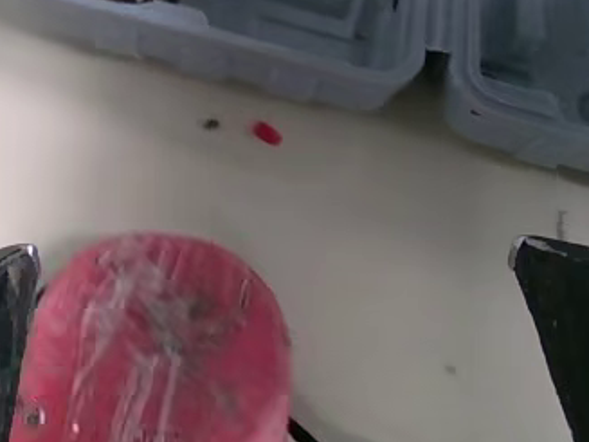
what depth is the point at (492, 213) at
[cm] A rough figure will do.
Its depth is about 20 cm.

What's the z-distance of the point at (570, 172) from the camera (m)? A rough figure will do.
It's 0.21 m away.

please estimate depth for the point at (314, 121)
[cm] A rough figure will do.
It's 20 cm away.

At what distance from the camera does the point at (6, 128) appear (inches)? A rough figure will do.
Estimated at 7 in.

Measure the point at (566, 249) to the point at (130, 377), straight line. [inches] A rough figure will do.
About 3 in, straight-line.

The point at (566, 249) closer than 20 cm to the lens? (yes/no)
yes

